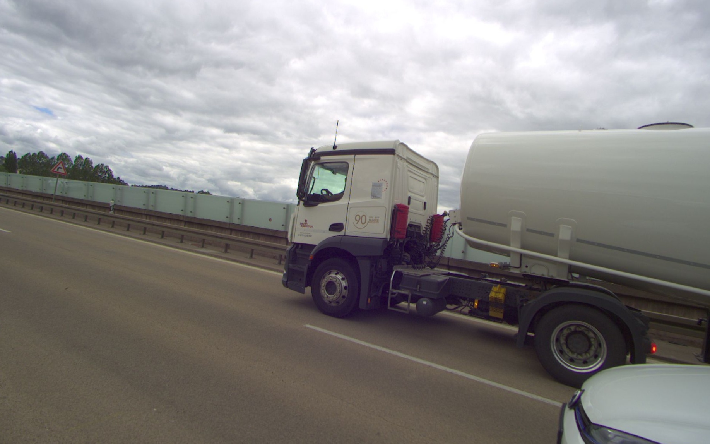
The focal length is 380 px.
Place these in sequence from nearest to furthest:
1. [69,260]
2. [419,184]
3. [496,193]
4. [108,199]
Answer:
[496,193] < [419,184] < [69,260] < [108,199]

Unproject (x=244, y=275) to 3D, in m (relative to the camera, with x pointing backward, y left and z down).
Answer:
(-9.94, 2.87, 1.34)

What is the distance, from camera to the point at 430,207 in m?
6.51

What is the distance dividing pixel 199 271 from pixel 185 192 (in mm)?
8543

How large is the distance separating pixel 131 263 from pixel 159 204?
9522 millimetres

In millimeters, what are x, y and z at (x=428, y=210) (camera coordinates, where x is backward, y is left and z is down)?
(-5993, -1154, -184)

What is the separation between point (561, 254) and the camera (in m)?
5.36

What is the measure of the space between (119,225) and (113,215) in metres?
2.55

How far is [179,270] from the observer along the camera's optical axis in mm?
9355

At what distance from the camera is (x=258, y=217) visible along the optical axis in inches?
577

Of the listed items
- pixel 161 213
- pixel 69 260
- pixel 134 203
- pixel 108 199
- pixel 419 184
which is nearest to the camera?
pixel 419 184

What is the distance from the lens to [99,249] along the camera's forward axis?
36.3ft

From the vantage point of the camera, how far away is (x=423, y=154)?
6.18 meters

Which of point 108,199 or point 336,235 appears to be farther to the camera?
point 108,199

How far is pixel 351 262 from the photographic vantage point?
687cm

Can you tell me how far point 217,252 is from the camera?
1376cm

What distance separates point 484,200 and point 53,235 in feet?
46.0

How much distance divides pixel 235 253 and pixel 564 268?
11.6 meters

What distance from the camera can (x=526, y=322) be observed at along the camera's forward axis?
18.2 feet

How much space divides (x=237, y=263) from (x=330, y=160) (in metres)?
6.89

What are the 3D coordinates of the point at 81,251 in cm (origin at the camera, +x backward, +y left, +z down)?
(-1029, 735, 76)

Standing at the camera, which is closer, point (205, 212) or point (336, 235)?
point (336, 235)

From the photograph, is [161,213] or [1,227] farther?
[161,213]
